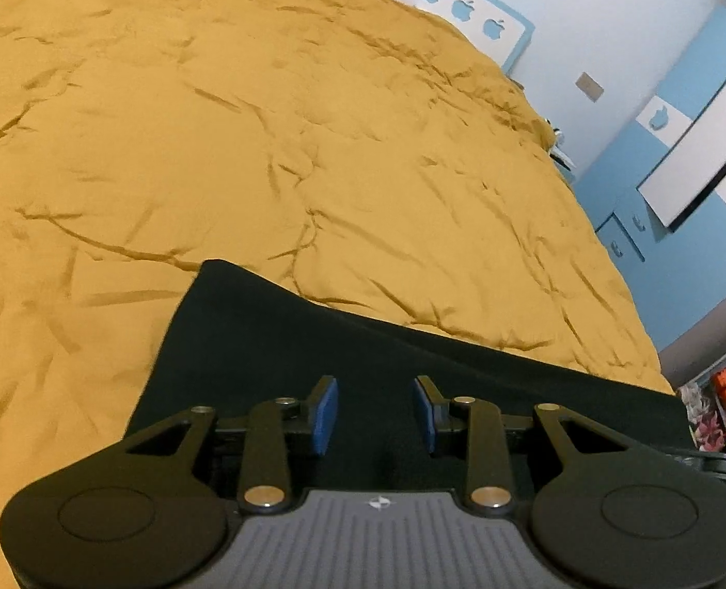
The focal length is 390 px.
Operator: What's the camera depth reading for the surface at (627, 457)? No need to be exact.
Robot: about 61 millimeters
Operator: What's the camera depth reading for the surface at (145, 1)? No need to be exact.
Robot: about 541 millimeters
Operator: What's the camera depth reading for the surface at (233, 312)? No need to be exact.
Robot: about 193 millimeters
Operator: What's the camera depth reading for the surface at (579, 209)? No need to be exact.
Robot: about 847 millimeters
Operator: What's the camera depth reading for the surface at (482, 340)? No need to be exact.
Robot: about 333 millimeters
